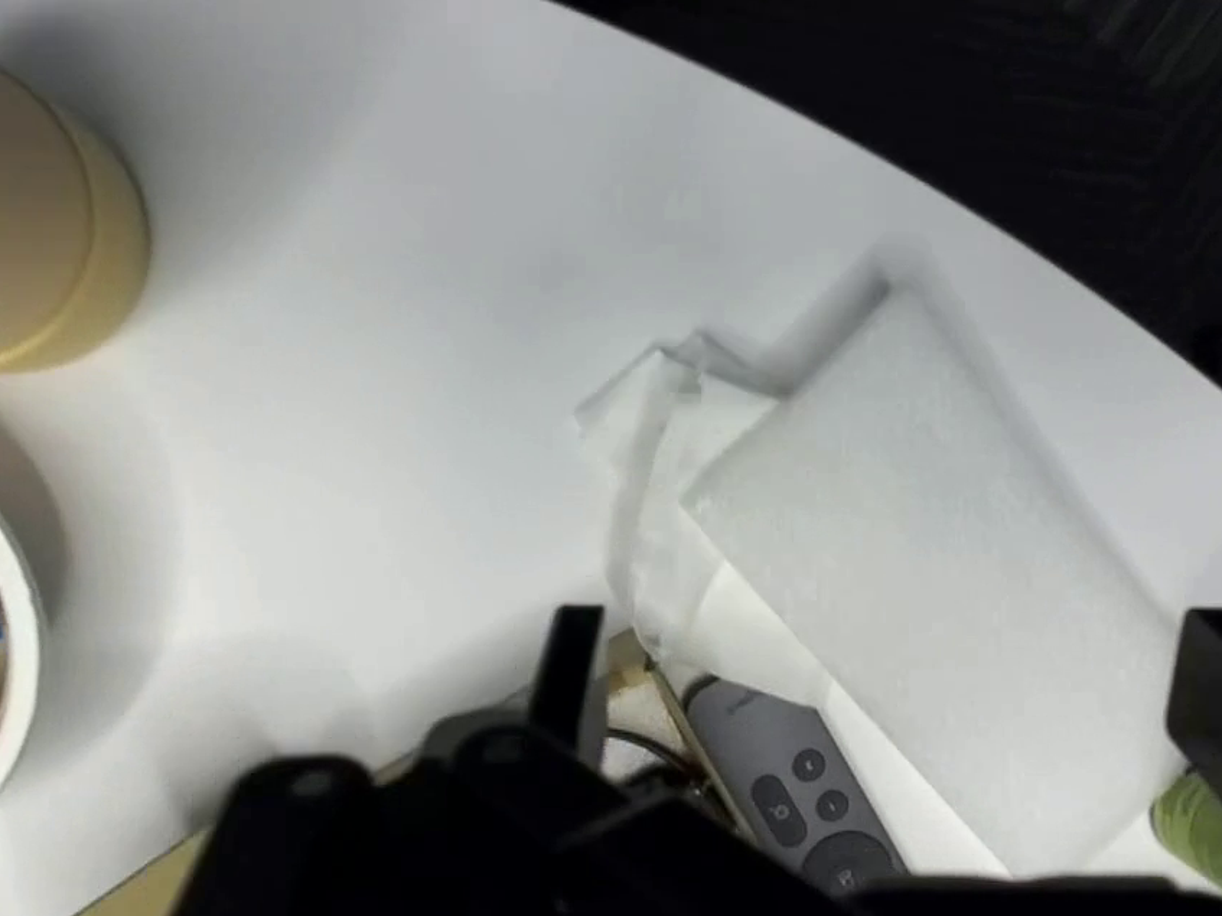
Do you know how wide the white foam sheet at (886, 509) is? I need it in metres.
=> 0.116 m
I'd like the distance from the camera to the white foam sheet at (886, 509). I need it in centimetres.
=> 39.7 cm
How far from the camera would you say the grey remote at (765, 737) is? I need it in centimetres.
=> 40.5 cm
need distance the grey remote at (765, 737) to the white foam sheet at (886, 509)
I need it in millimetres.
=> 98 mm
